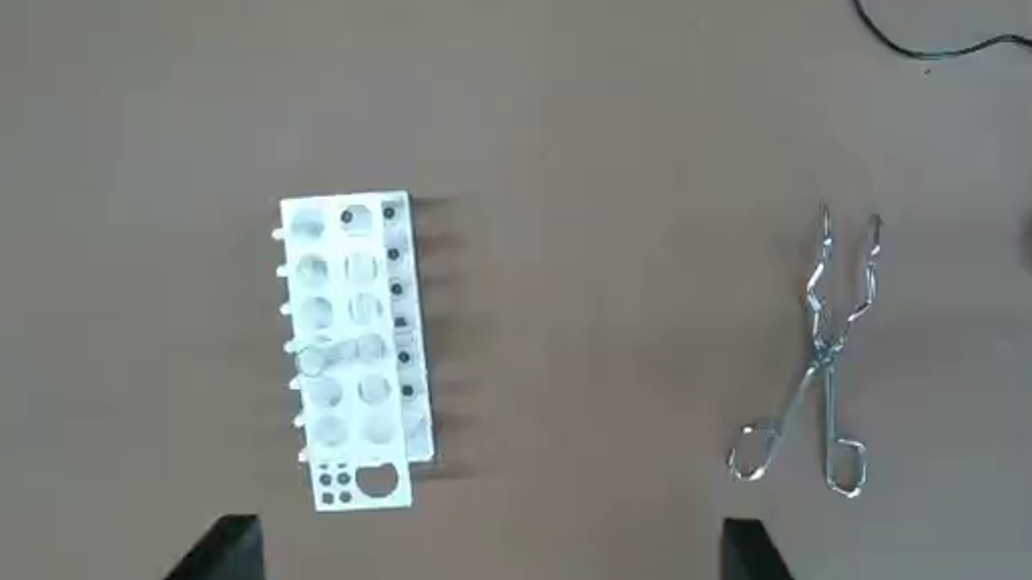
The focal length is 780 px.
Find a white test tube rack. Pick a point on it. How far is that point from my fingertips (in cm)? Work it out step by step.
Where the fingertips would meet: at (498, 528), depth ~ 15.6 cm
White test tube rack: at (358, 352), depth ~ 53.8 cm
Forward = object depth - fingertip depth = 53.8 - 15.6 = 38.2 cm
Right of the fingertips ~ -11.7 cm
Down from the fingertips ~ 0.2 cm
Total distance = sqrt(forward**2 + right**2 + down**2) = sqrt(38.2**2 + (-11.7)**2 + 0.2**2) = 40.0 cm
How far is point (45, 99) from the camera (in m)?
0.620
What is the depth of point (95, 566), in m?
0.671
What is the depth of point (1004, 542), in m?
0.638
